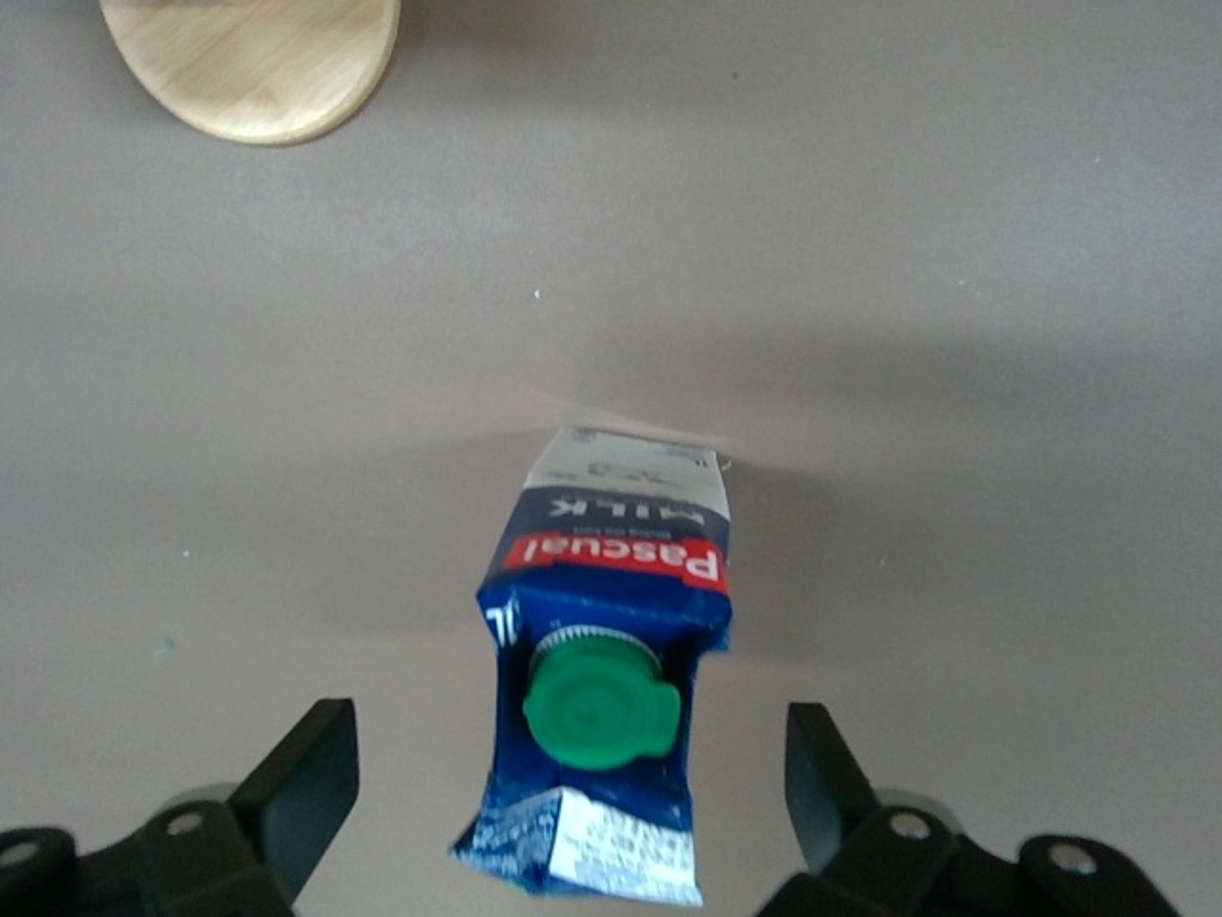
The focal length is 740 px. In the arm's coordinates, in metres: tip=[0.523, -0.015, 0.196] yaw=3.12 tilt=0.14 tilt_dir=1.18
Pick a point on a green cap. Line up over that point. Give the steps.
Green cap: at (598, 702)
Spot straight below the gripper: (573, 733)
Offset right in the picture ≈ 0.007 m
Offset up in the picture ≈ 0.008 m
Picture right, in the arm's axes = (cos(yaw), sin(yaw)) = (cos(3.12), sin(3.12)) = (-1.000, 0.022)
Picture up, in the arm's axes = (-sin(yaw), cos(yaw)) = (-0.022, -1.000)
Move = offset right · picture right + offset up · picture up = 0.007 · (-1.000, 0.022) + 0.008 · (-0.022, -1.000) = (-0.007, -0.008) m
Goal = tip + move = (0.523, -0.015) + (-0.007, -0.008) = (0.516, -0.023) m
Distance to move = √((-0.007)² + (-0.008)²) = 0.011 m
Already lined up (within 0.02 m)? 0.011 < 0.02, so yes
